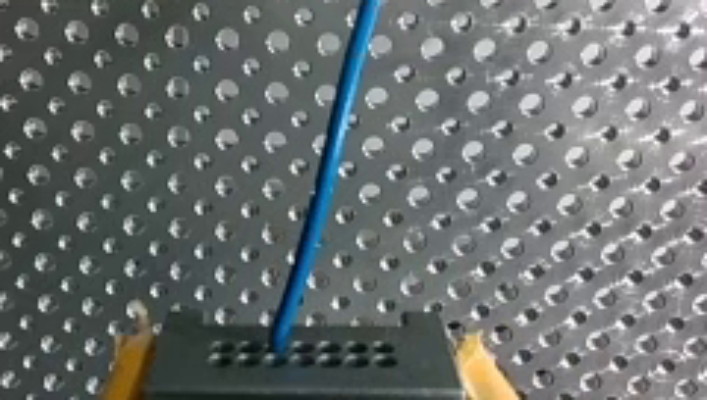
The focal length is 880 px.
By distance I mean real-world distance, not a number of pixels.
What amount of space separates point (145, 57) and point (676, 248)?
22.8 cm

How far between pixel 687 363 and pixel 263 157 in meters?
0.201

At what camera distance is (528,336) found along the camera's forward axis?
0.386m

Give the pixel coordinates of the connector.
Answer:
(304, 363)

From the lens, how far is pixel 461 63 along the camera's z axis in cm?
34.9

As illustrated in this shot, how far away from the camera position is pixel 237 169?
14.31 inches

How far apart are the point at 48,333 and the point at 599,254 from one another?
0.792ft

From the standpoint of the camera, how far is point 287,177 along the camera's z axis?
36.4cm

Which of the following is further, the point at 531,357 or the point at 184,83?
the point at 531,357

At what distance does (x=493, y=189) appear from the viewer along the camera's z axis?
1.198 feet

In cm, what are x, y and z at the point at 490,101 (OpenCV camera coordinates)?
(5.3, -3.9, 35.5)

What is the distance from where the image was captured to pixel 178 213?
0.370 m

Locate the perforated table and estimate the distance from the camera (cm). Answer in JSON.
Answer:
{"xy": [634, 175], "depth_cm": 36.3}

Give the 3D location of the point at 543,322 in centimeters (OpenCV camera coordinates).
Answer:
(8.1, 5.2, 38.3)

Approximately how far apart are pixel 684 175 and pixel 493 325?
0.097 meters

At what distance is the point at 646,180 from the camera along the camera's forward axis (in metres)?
0.364

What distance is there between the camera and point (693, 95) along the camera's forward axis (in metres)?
0.353

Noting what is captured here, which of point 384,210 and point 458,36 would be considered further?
point 384,210

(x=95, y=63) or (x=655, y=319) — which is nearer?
(x=95, y=63)
